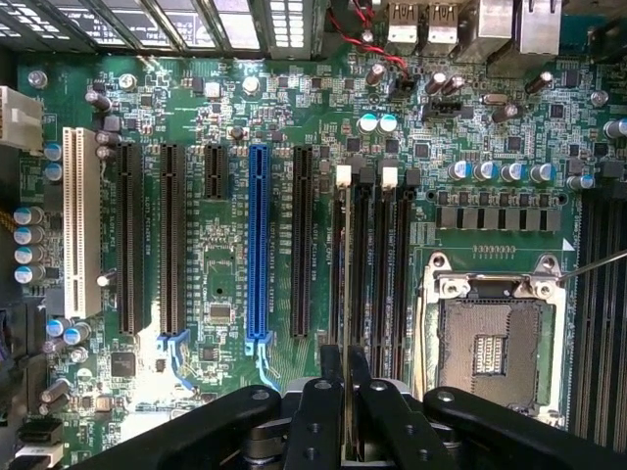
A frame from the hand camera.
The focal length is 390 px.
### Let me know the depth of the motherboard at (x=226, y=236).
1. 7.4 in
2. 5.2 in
1

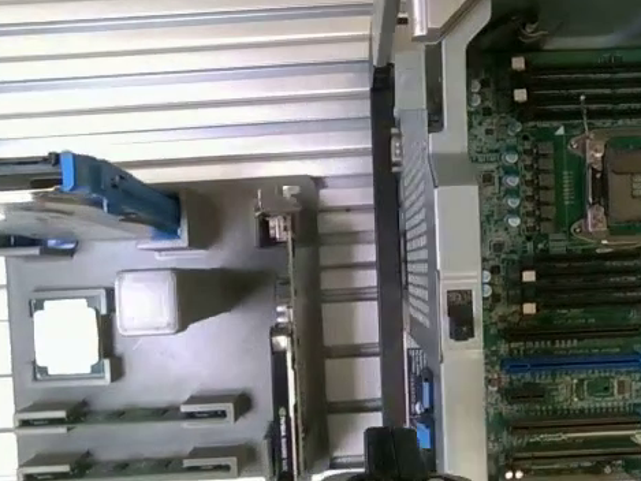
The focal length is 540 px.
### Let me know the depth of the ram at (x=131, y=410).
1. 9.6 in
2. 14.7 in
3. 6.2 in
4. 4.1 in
2

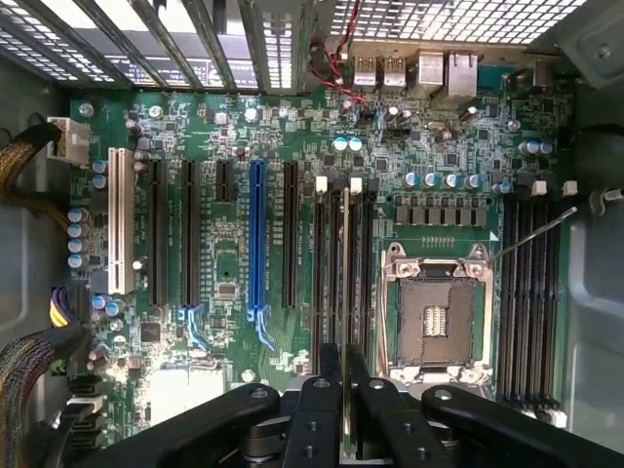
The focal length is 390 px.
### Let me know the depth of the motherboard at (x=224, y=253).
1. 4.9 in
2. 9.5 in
2

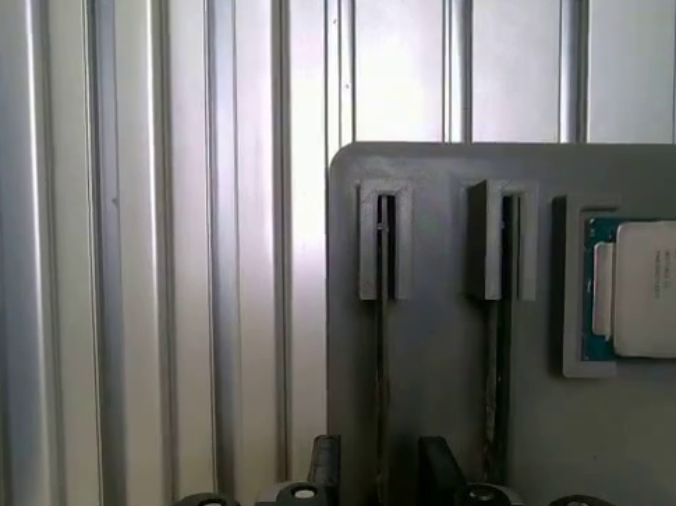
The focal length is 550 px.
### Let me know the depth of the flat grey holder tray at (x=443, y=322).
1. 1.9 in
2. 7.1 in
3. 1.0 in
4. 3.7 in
2

